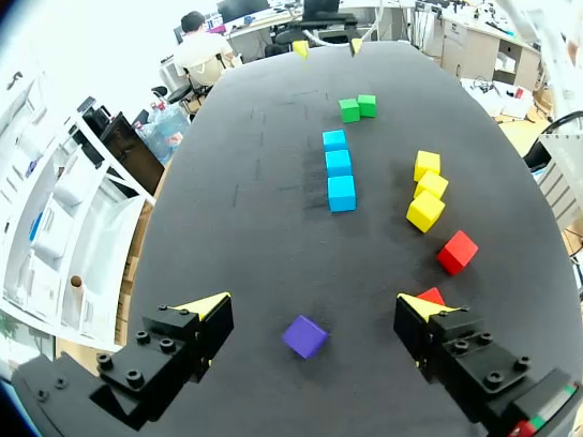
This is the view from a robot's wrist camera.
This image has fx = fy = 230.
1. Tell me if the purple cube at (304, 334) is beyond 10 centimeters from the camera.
yes
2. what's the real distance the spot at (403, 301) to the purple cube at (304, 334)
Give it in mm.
119 millimeters
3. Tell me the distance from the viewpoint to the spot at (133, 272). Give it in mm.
1246 millimeters
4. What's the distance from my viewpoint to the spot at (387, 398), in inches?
5.9 inches
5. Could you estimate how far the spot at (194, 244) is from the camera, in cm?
30.2 centimeters
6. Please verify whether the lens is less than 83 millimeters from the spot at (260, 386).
no
